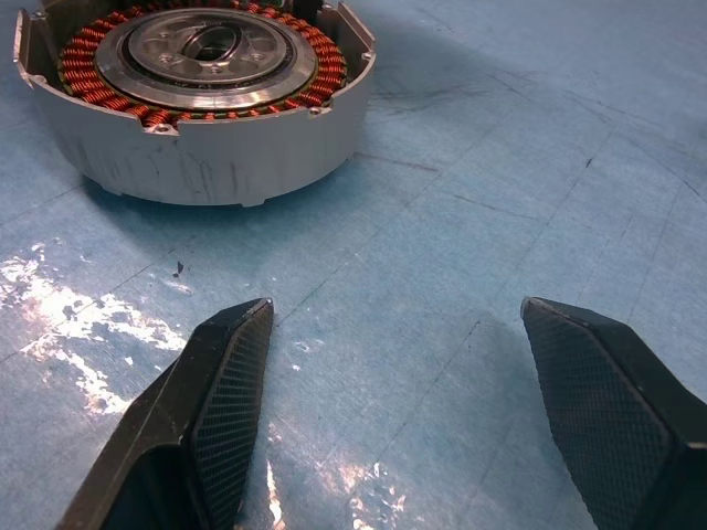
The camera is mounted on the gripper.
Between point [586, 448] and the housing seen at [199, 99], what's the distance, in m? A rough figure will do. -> Around 0.11 m.
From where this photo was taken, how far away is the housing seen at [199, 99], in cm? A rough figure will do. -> Depth: 11 cm.
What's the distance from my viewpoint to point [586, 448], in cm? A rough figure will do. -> Estimated at 8 cm.
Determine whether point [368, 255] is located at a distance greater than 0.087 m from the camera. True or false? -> True
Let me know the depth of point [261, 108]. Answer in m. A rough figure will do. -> 0.11 m, roughly.
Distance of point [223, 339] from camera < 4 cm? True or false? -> False
